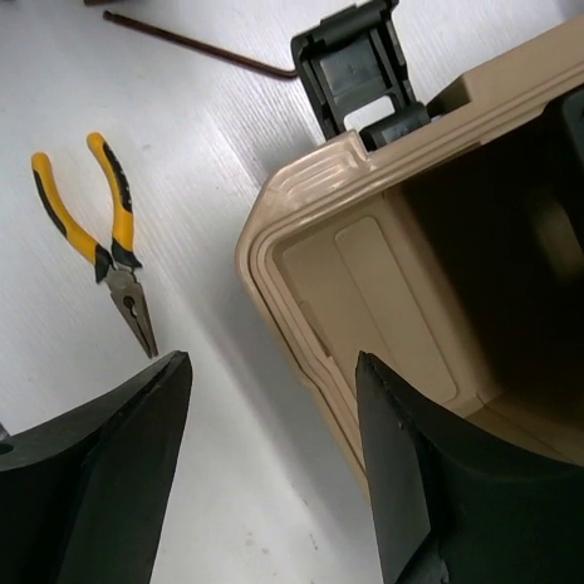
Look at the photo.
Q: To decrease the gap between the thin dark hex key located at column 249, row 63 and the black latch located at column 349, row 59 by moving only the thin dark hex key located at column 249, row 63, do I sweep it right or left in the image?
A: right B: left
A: A
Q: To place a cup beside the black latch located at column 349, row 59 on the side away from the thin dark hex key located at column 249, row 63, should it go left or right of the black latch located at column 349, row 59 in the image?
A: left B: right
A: B
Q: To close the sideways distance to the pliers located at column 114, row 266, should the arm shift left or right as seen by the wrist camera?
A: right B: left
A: B
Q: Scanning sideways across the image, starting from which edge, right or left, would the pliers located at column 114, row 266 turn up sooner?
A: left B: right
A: A
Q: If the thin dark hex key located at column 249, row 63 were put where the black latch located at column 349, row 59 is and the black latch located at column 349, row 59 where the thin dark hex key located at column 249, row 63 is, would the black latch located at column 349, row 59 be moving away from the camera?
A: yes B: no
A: A
